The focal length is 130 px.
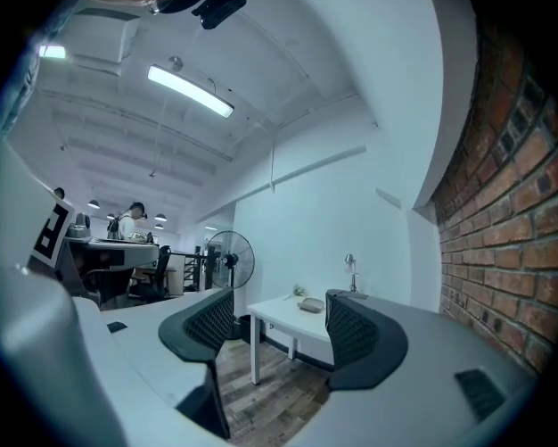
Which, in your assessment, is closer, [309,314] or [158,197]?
[309,314]

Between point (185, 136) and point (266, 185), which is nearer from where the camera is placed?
point (266, 185)

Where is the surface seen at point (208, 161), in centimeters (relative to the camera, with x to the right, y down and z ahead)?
(-201.3, -177.2, 337.4)

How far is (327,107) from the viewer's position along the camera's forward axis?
136.9 centimetres

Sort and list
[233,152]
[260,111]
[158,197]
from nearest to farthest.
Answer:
[260,111] → [233,152] → [158,197]

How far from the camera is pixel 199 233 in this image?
4.188m

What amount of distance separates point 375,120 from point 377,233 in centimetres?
106.9

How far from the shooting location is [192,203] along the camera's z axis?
509.3 centimetres

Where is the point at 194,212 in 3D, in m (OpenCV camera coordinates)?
(-3.166, -0.400, 4.587)

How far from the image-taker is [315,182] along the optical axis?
4.524 feet

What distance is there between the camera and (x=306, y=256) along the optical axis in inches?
50.60

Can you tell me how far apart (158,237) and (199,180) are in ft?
11.115

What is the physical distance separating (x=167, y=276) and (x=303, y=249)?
2.705 metres

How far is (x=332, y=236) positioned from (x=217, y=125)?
2839 mm

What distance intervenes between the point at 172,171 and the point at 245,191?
3539mm

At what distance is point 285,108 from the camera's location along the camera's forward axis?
5.469 feet

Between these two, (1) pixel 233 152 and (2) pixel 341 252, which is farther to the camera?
(1) pixel 233 152

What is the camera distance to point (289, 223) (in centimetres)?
151.4

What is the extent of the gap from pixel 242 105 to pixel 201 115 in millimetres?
843

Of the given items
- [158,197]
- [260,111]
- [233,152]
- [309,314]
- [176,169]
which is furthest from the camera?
[158,197]

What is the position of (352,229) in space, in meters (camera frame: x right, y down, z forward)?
(0.610, 0.052, 1.038)

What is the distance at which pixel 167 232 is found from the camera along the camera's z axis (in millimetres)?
5104

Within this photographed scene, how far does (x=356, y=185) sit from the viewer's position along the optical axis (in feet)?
3.522
